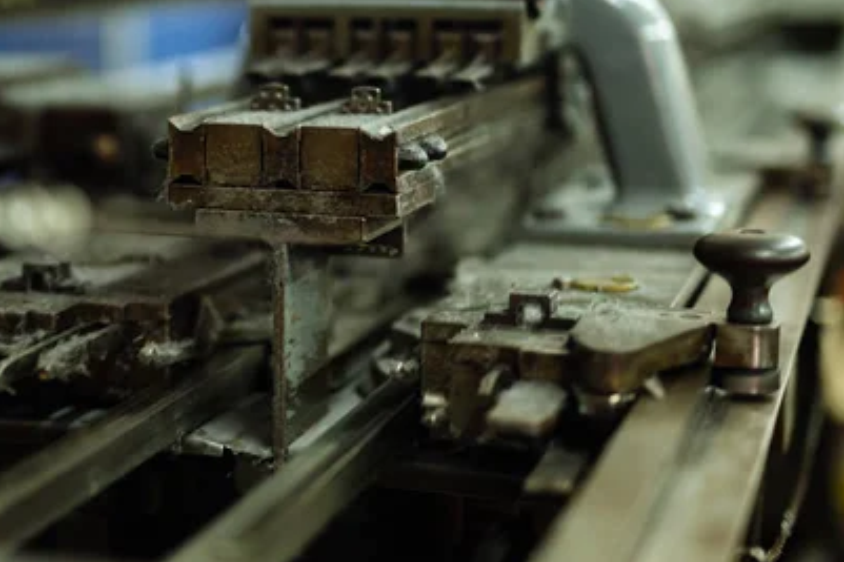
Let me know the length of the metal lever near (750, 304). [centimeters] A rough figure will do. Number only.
6
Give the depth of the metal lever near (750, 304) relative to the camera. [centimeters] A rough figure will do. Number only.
82
